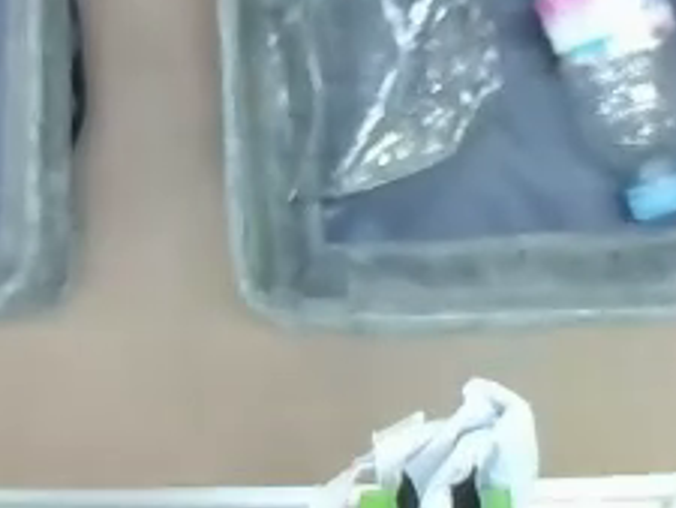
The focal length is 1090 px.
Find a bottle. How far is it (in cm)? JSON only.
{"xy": [605, 7], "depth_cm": 46.8}
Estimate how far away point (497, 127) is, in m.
0.52
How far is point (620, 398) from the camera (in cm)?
53.2
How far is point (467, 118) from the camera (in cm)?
47.8
